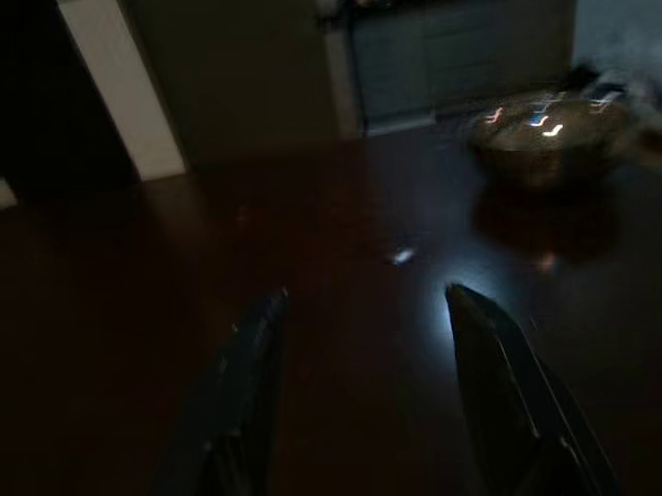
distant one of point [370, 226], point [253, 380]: point [370, 226]
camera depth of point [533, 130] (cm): 43
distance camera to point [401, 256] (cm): 36
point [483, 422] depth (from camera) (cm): 8
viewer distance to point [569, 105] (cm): 42
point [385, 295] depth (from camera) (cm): 32
